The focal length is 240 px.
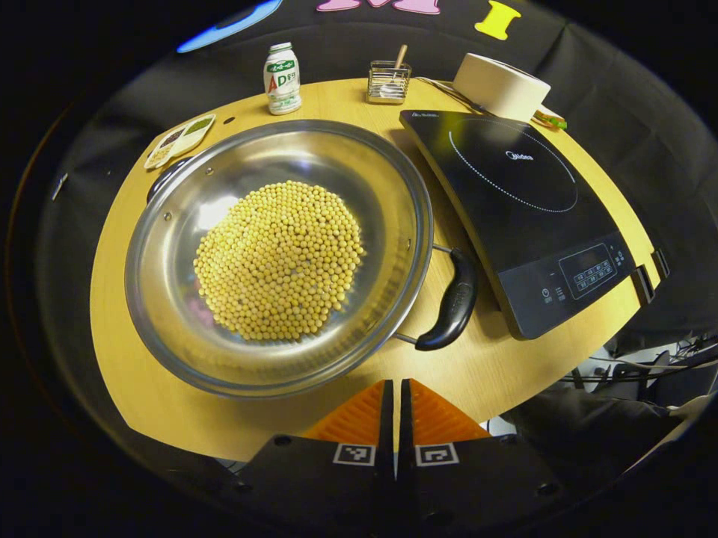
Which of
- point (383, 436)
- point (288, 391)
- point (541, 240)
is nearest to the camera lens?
point (383, 436)

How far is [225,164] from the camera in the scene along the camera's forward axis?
21.9 centimetres

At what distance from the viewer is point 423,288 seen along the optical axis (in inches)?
8.83

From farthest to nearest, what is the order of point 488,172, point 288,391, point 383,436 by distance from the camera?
1. point 488,172
2. point 288,391
3. point 383,436

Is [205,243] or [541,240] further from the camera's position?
[205,243]

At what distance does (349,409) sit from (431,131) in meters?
0.327

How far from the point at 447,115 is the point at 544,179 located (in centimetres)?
17.3

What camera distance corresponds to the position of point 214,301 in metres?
0.208

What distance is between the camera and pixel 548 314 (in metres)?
0.160

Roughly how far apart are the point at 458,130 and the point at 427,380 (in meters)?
0.340

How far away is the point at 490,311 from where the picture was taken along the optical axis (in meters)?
0.212

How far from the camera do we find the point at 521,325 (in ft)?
0.520

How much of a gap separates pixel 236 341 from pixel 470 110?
0.612 metres

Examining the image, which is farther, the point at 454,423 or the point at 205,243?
the point at 205,243

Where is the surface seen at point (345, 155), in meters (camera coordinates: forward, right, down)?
(0.226, -0.018, -0.135)

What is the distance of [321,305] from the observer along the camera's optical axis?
209 millimetres

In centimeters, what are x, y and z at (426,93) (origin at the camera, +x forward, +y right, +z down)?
(40.6, 13.6, -47.7)

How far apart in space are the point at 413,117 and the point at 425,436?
37.0 cm

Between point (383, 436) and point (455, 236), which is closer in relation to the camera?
point (383, 436)

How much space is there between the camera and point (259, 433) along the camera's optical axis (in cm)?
16.9

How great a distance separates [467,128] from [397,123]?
13.7 centimetres

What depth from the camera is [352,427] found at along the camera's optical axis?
0.259ft

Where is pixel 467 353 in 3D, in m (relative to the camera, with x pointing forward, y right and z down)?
(0.198, 0.101, 0.093)
